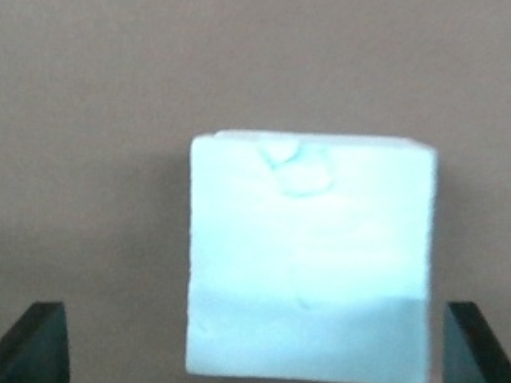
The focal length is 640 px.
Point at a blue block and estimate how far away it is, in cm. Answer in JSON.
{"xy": [311, 224], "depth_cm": 15.6}
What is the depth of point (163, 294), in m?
0.216
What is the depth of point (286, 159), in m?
0.156
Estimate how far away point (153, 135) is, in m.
0.217
